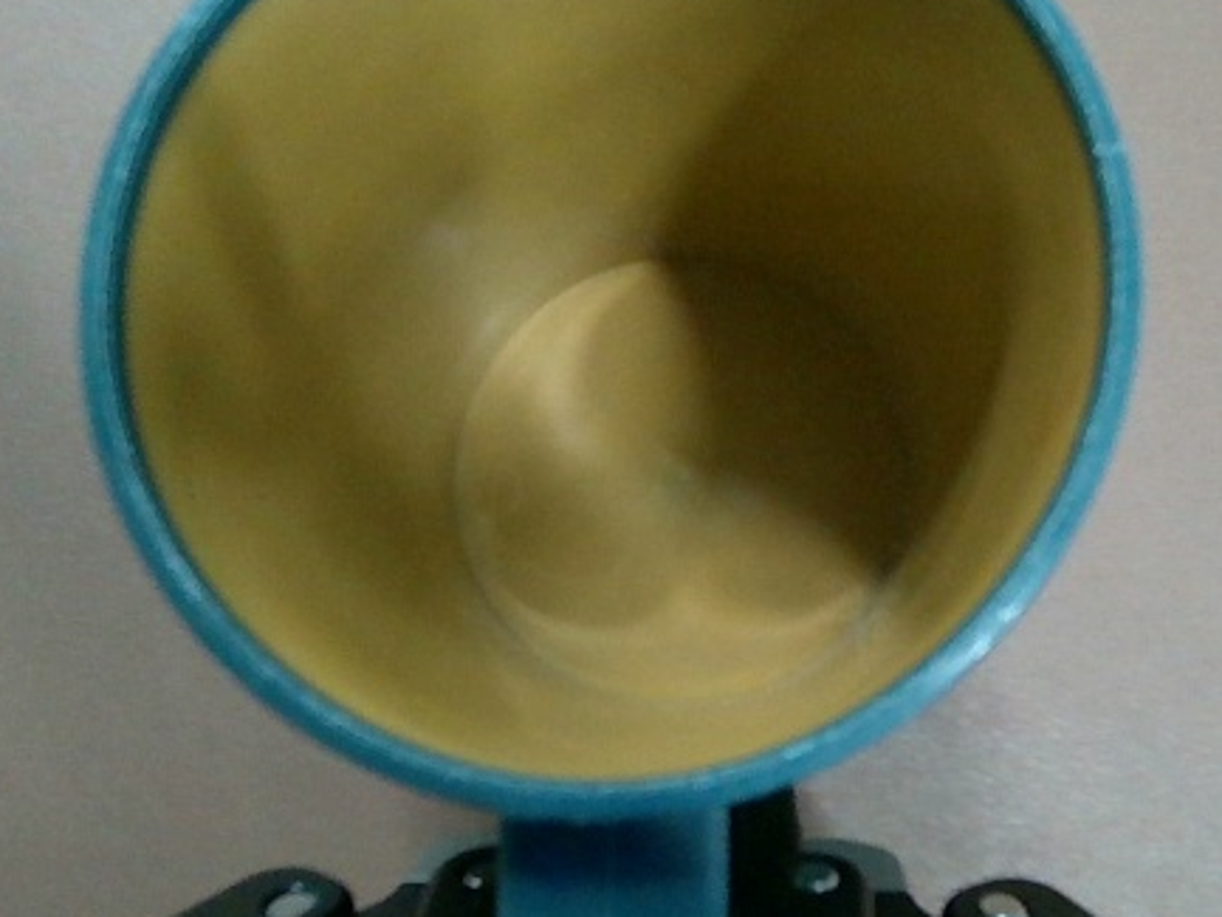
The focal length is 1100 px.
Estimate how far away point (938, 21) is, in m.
0.094
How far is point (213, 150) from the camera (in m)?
0.097
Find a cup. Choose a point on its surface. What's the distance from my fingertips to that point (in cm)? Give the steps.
Where the fingertips would meet: at (673, 834), depth ≈ 16.4 cm
Cup: at (611, 266), depth ≈ 17.2 cm
Ahead = object depth - fingertip depth = 17.2 - 16.4 = 0.8 cm
Right of the fingertips ≈ -1.0 cm
Down from the fingertips ≈ -8.6 cm
Total distance = sqrt(ahead^2 + right^2 + down^2) = sqrt(0.8^2 + (-1.0)^2 + (-8.6)^2) = 8.7 cm
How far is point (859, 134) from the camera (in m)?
0.117
